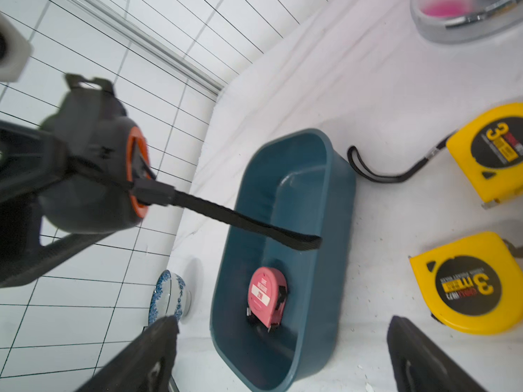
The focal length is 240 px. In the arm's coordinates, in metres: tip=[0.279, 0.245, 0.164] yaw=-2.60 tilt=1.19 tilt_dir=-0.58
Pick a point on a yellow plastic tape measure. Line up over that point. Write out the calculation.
Yellow plastic tape measure: pixel (473, 285)
Spot straight below the gripper: (426, 338)
Error right in the picture ~ 0.046 m
Error up in the picture ~ 0.026 m
Picture right, in the arm's axes = (cos(yaw), sin(yaw)) = (cos(-2.60), sin(-2.60)) = (-0.857, -0.516)
Picture up, in the arm's axes = (-sin(yaw), cos(yaw)) = (0.516, -0.857)
Move = error right * picture right + error up * picture up = 0.046 * (-0.857, -0.516) + 0.026 * (0.516, -0.857) = (-0.026, -0.046) m
Goal = tip + move = (0.279, 0.245) + (-0.026, -0.046) = (0.253, 0.199) m
Distance to move = sqrt((-0.026)**2 + (-0.046)**2) = 0.053 m
Lined up to begin with (within 0.02 m)? 0.053 >= 0.02, so no
